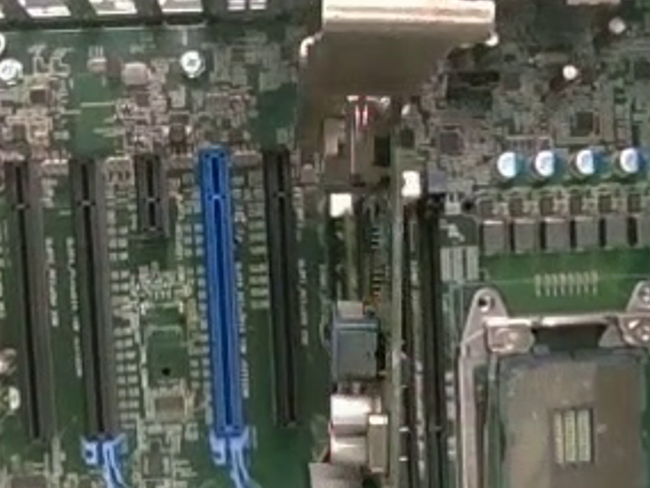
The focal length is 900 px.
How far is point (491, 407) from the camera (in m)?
0.303
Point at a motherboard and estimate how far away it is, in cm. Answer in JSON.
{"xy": [548, 258], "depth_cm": 30.2}
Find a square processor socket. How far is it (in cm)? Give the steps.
Location: (569, 407)
Opposite edges: (499, 441), (640, 436)
Size in the image = √((640 - 499)² + (441 - 436)²) = 141 px
True size ≈ 4.9 cm
Distance = focal length × true size / size in the image = 900 × 4.9 / 141 = 31.3 cm
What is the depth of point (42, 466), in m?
0.294
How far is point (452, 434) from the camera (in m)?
0.303
